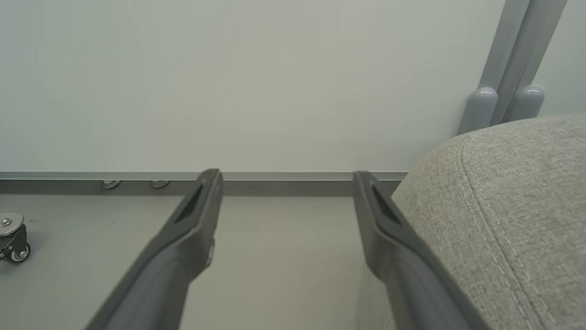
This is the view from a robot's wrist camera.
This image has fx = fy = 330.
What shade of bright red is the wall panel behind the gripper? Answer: It isn't red; it's whitish.
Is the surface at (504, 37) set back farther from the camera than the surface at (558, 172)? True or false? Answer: True.
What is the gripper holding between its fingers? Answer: Nothing; the fingers are empty.
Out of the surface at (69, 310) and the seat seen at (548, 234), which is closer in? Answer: The seat seen at (548, 234).
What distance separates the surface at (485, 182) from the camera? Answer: Around 19 centimetres.
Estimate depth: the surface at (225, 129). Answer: Around 52 centimetres.
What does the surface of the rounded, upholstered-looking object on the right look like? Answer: It has a speckled, woven fabric texture with a seam running along it.
